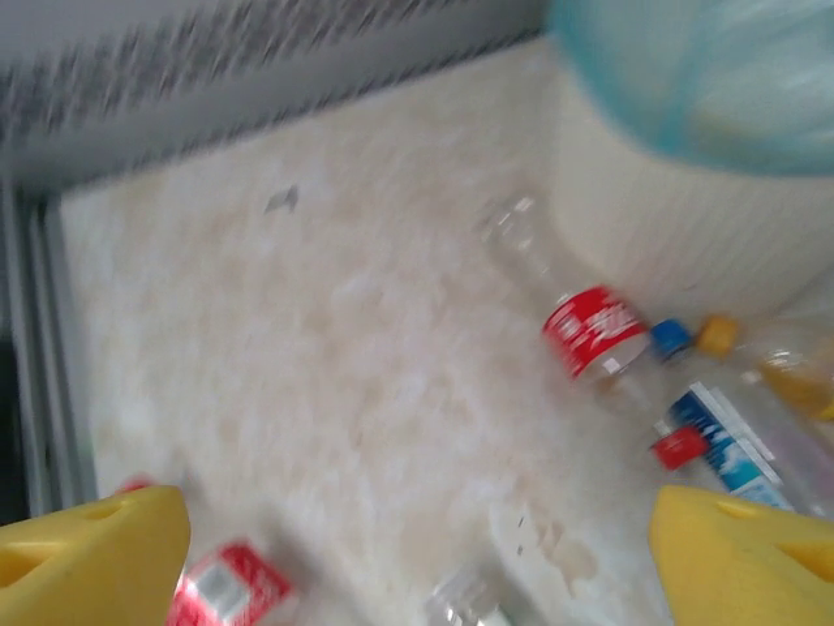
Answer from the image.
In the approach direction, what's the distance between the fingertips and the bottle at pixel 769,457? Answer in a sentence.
Along the gripper's pointing direction, the bottle at pixel 769,457 lies ahead of the fingertips by 17.0 centimetres.
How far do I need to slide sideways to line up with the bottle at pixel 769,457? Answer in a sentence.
To line the gripper up with the bottle at pixel 769,457, it needs to move 21.3 centimetres right.
